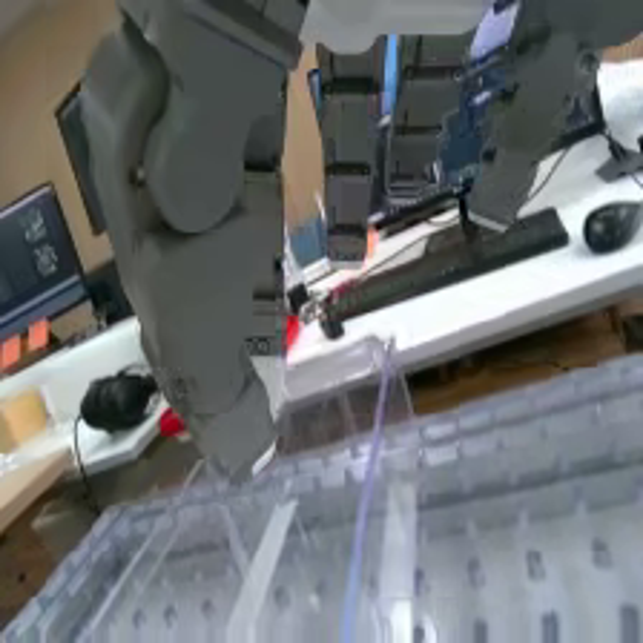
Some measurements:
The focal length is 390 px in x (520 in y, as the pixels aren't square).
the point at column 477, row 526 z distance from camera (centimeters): 20.1
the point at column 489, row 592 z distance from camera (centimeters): 17.5
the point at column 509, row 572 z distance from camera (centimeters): 17.8
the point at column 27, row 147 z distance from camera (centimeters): 282.2
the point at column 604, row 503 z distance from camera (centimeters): 18.2
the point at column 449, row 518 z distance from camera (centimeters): 21.2
